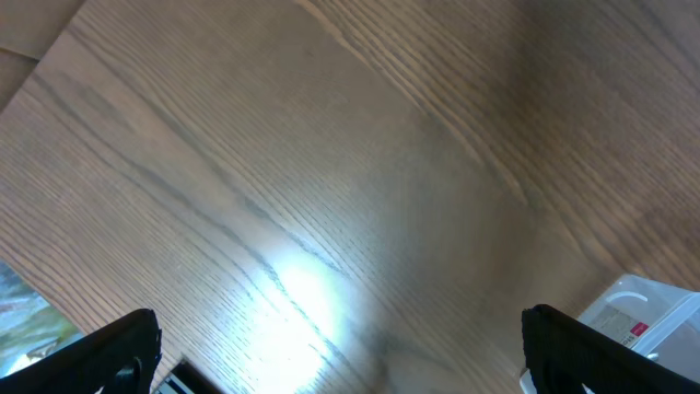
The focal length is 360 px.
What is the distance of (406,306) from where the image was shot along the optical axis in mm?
383

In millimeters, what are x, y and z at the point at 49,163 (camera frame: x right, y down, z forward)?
(-355, -39, 411)

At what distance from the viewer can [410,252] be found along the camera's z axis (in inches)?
14.98

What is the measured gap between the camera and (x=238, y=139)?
0.39 metres

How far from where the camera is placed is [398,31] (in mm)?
372

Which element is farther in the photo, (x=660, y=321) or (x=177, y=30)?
(x=177, y=30)

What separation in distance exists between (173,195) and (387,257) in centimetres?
25.0

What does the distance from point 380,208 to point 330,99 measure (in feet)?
0.42

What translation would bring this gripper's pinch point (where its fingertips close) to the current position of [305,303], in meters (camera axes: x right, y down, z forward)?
(-0.051, 0.084, 0.297)

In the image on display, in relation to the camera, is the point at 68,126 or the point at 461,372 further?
the point at 68,126

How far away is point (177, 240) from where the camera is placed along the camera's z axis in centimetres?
40.2

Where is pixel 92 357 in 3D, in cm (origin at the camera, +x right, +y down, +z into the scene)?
(-5.1, 3.1, 6.9)

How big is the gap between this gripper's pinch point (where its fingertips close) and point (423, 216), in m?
0.29

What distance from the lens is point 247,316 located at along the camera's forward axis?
1.309 feet

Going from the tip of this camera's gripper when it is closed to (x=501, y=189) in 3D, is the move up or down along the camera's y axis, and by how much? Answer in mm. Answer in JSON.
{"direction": "up", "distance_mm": 41}

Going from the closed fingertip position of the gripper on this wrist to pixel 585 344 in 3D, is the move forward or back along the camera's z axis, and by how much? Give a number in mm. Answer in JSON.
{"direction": "back", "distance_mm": 22}

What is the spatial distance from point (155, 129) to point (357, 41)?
0.804ft

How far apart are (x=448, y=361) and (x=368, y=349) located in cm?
8.8

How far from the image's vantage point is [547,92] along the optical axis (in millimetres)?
362

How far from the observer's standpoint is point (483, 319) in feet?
1.24

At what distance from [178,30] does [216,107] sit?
0.10 meters

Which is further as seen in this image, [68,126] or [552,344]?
[68,126]

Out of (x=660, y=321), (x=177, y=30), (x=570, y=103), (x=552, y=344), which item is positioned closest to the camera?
(x=552, y=344)

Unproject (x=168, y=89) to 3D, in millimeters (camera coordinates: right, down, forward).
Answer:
(-206, -121, 395)

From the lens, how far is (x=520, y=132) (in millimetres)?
366

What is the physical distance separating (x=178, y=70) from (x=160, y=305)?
268 millimetres

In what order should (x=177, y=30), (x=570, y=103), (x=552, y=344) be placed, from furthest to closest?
1. (x=177, y=30)
2. (x=570, y=103)
3. (x=552, y=344)
